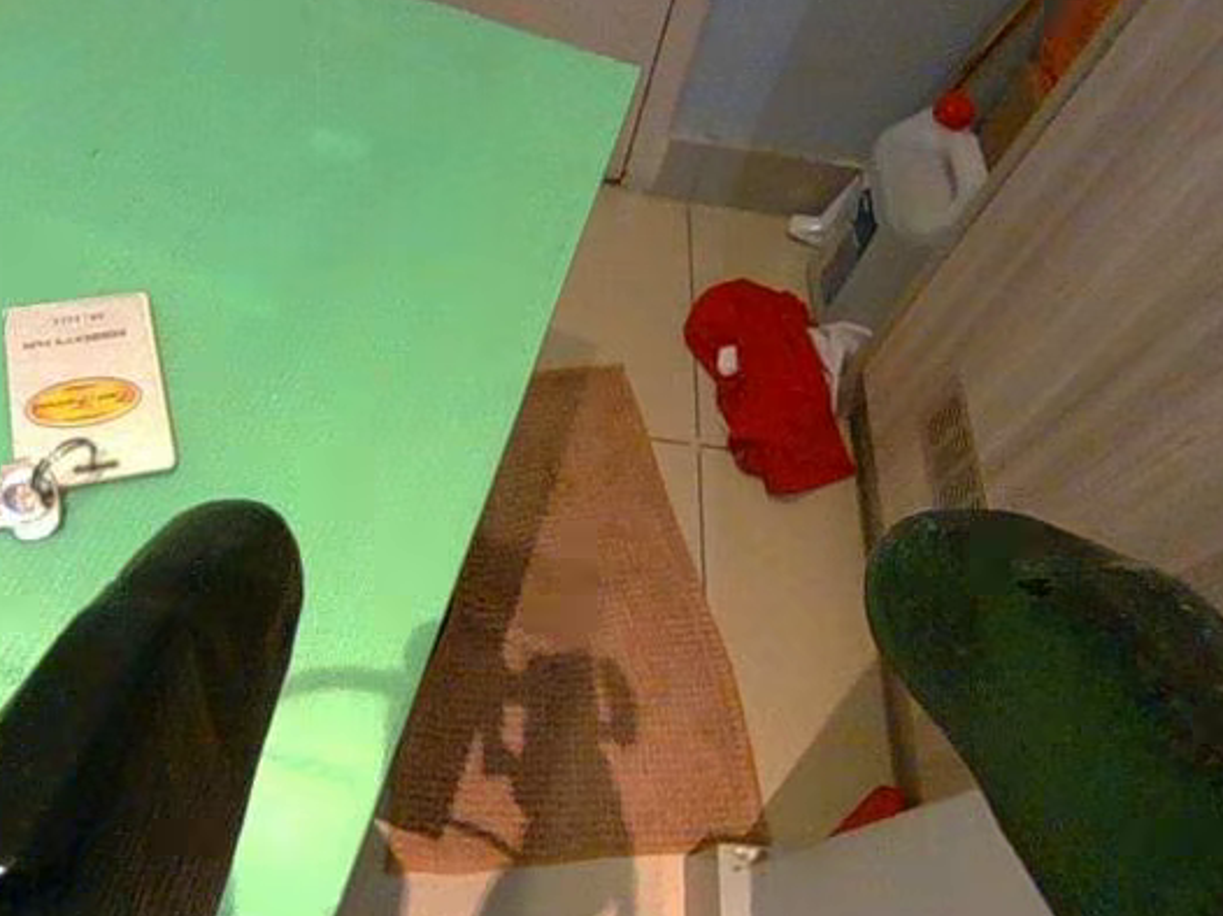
When sorting by increasing size, is it an error if the red cloth at (773, 401) comes earlier than the small tag at (82, 356)? -> Yes
To move the green board at (340, 175) off the picture by the shortest route, should it be slid right or left? -> Left
In a mirrored, selfie-style preview of this shot, which way from the red cap at (954, 110) is the small tag at (82, 356): right or left? -> Right
Which side, left or right, should the arm veer to avoid clipping the small tag at (82, 356)? -> Right
When packing a bag, which of the small tag at (82, 356) or the red cloth at (773, 401) is the less bulky item to fit in? -> The small tag
